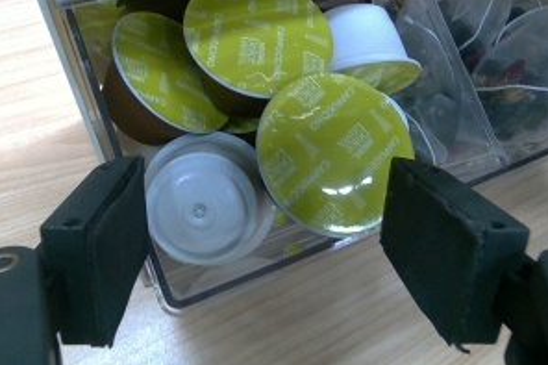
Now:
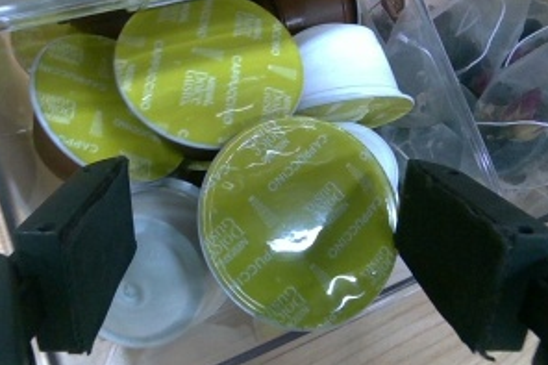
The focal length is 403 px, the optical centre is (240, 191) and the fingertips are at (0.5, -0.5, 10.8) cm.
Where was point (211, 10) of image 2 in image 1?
out of view
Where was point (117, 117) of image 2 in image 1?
[178, 79]
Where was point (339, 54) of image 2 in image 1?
[359, 27]
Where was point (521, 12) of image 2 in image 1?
[507, 0]
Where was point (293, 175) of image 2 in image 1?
[329, 118]
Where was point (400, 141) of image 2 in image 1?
[408, 107]
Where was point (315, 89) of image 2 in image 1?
[342, 56]
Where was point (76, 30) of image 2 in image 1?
[136, 10]
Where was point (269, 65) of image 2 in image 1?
[306, 35]
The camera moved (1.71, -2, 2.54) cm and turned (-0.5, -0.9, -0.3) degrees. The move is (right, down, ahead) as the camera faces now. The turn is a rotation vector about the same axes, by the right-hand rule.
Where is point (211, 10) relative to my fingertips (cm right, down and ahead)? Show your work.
Same point in image 1: out of view, so can't triangulate
Depth by eye ~ 11.7 cm
Right of the camera = (x - centre x) * depth / focal length = (211 - 240) * 11.7 / 403 = -0.8 cm
Down from the camera = (y - centre y) * depth / focal length = (10 - 191) * 11.7 / 403 = -5.3 cm
Offset = (right, down, depth) - fingertips = (-0.8, -5.3, 11.7) - (0.5, -0.5, 10.8) = (-1.3, -4.8, 0.9) cm
Between the fingers? no
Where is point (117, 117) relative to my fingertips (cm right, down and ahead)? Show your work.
Same point in image 1: (178, 79)
Lens distortion: small
Without the rotation = (178, 79) rotated by (0.5, 0.9, 0.3) degrees = (185, 75)
Disparity in x = 185 - 117 = 68 px
Pixels from centre = 185 - 240 = -55 px
Depth = (focal length * move right - pixels from centre * move ahead) / disparity = (403 * 1.71 - (-55) * 2.54) / 68 = (689.13 - (-139.7)) / 68 = 828.83 / 68 = 12.2 cm
Right of the camera = (x - centre x) * depth / focal length = (117 - 240) * 12.2 / 403 = -3.7 cm
Down from the camera = (y - centre y) * depth / focal length = (117 - 191) * 12.2 / 403 = -2.2 cm
Offset = (right, down, depth) - fingertips = (-3.7, -2.2, 12.2) - (0.5, -0.5, 10.8) = (-4.2, -1.7, 1.4) cm
Between the fingers? no
